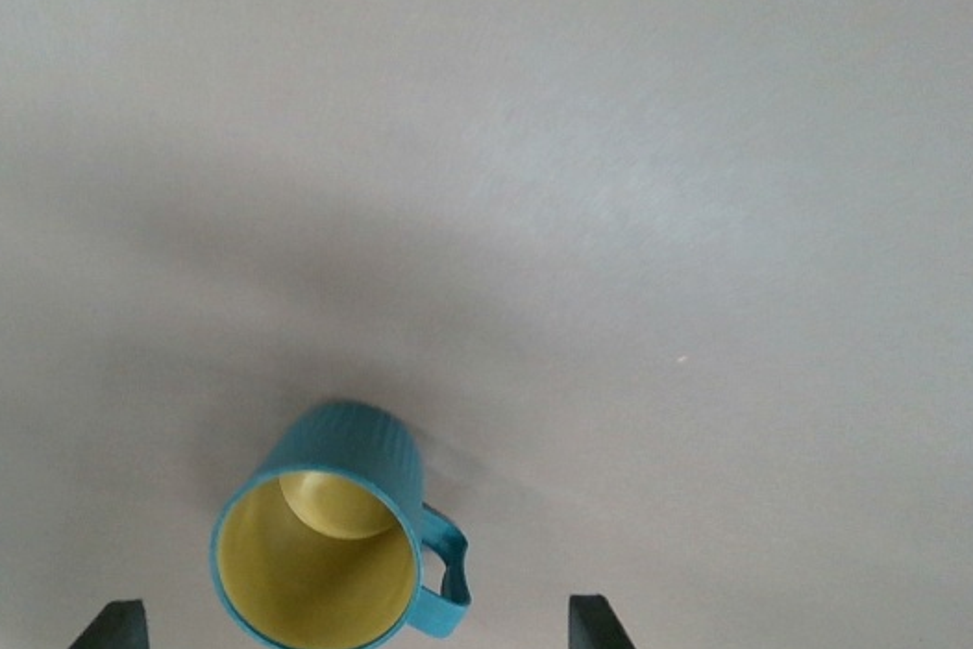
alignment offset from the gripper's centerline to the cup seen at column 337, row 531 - left 2cm / down 6cm
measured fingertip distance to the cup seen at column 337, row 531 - 21cm
